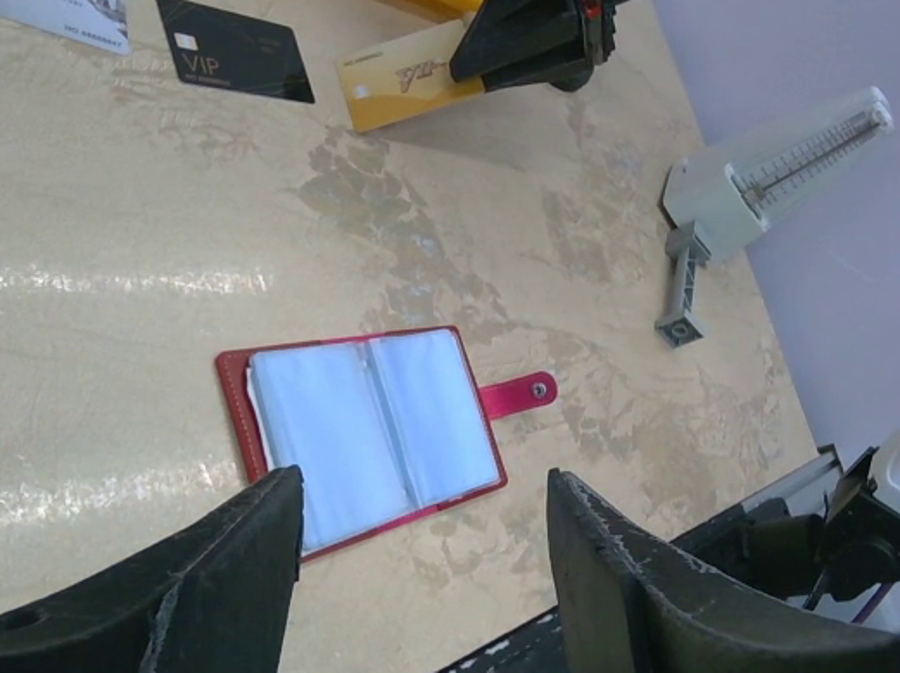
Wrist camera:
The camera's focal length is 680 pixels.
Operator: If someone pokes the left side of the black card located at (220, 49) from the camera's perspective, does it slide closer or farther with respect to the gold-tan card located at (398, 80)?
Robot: closer
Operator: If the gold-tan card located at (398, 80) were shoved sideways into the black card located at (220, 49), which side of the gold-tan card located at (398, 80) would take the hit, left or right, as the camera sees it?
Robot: left
